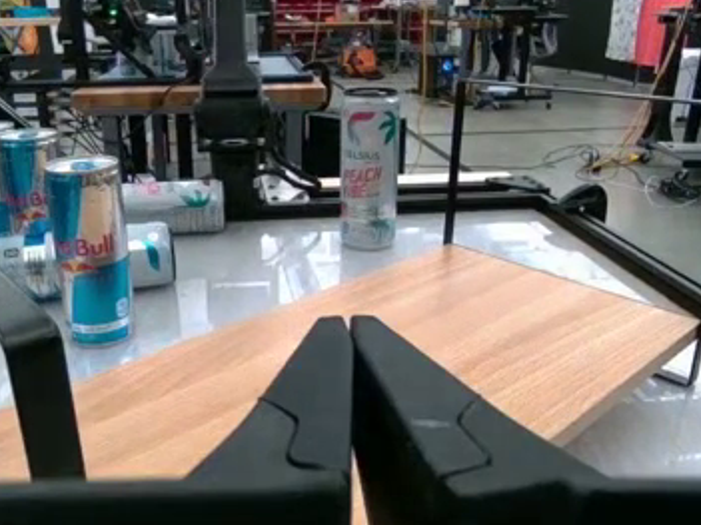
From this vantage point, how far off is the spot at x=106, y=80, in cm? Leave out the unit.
206.2
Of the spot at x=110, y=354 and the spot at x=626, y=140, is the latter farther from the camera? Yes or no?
Yes.
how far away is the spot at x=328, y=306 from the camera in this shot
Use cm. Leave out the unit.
41.9
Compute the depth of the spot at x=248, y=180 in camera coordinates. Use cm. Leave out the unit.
72.9
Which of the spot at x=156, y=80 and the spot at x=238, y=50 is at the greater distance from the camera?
spot at x=156, y=80
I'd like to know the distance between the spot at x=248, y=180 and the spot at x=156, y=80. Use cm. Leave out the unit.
147.3
